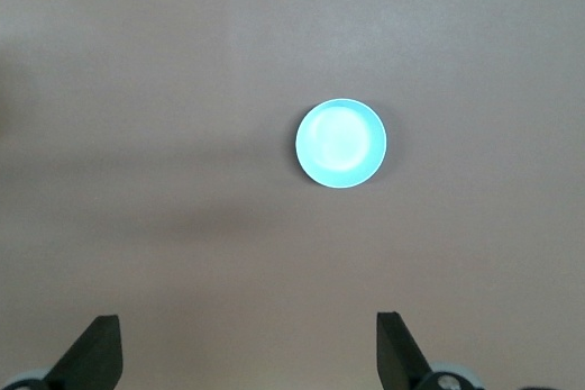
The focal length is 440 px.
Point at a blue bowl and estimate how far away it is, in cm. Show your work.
Position in the image: (340, 141)
Endpoints: (295, 143), (385, 143)
Size in pixels = 385 - 295 = 90 px
Real size ≈ 12.1 cm
Distance = focal length × real size / size in pixels = 440 × 12.1 / 90 = 59.2 cm
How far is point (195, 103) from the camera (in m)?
0.616
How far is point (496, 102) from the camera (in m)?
0.602
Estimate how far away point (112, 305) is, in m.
0.679
